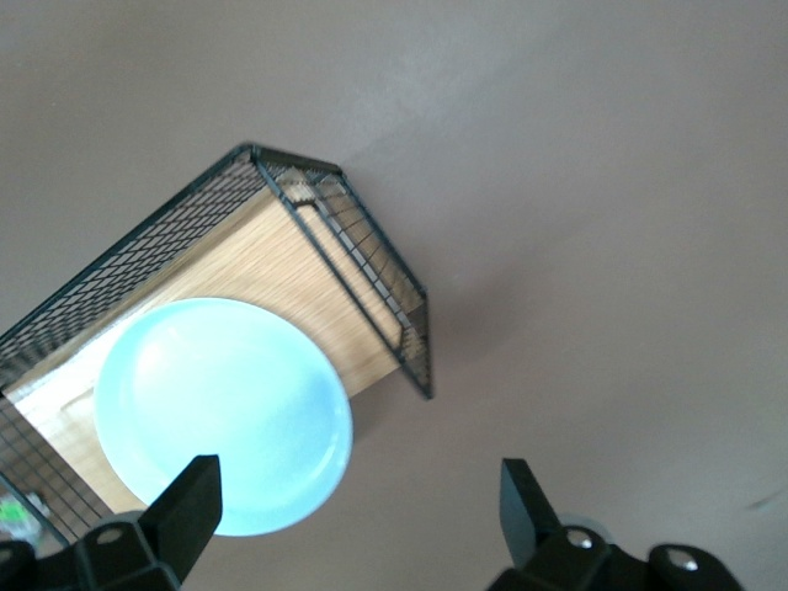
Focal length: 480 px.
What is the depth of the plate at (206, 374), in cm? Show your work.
Actual size: about 18.5 cm
Edges: (103, 363), (345, 465)
Apparent size = sqrt((345 - 103)^2 + (465 - 363)^2) = 263 px
Distance from the camera = focal length * actual size / apparent size = 480 * 18.5 / 263 = 33.8 cm
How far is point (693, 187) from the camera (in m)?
0.448
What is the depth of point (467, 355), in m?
0.499
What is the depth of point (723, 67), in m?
0.422
